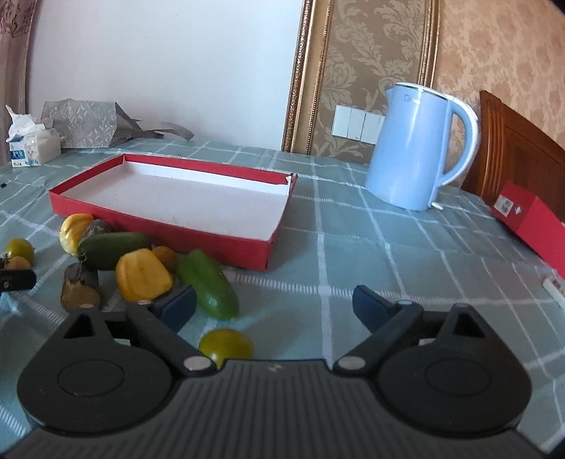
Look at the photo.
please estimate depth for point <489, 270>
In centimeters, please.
Roughly 29.7 centimeters.
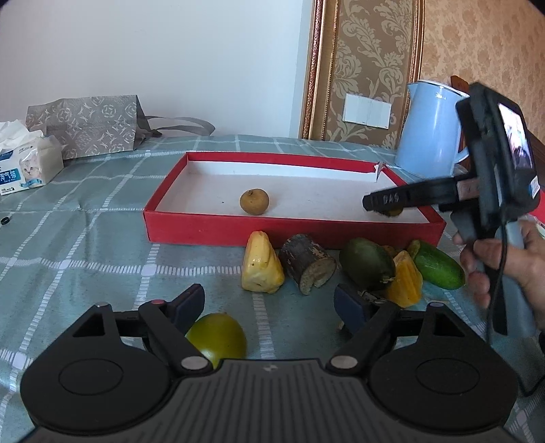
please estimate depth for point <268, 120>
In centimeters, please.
Roughly 76.2 centimeters.
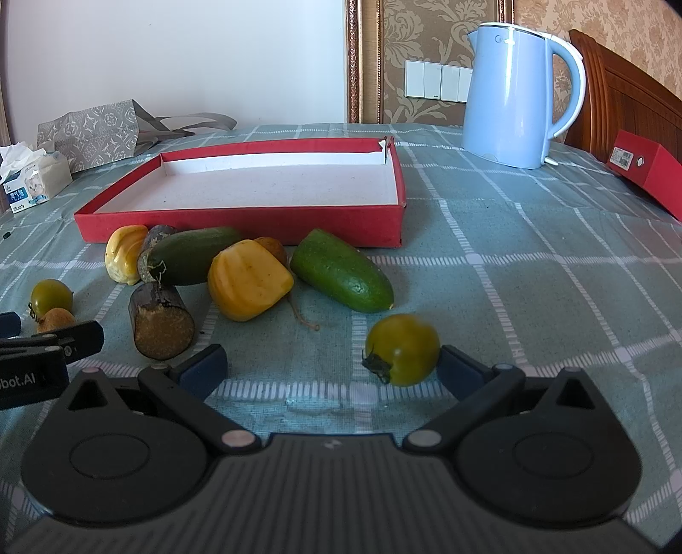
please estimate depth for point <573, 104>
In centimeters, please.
Roughly 33.1 centimeters.
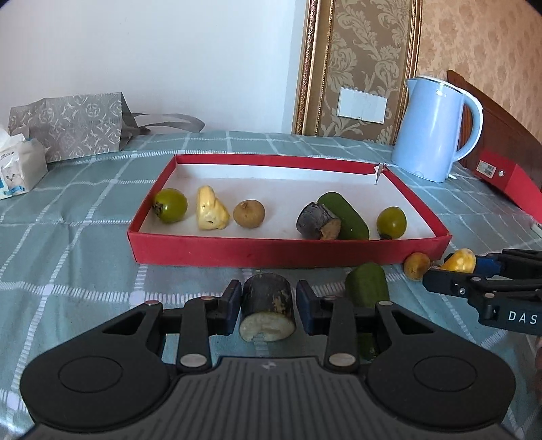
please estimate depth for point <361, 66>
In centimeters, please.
Roughly 60.8 centimeters.
